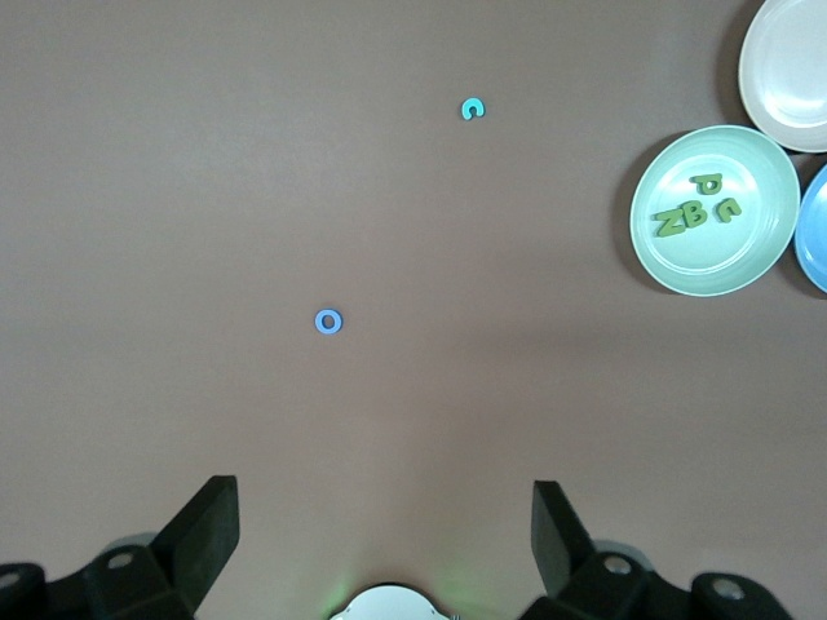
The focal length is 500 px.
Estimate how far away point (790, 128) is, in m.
0.576
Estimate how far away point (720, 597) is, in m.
0.093
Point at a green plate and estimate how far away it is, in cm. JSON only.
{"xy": [716, 200], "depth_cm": 60.0}
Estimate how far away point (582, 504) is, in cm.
70.3
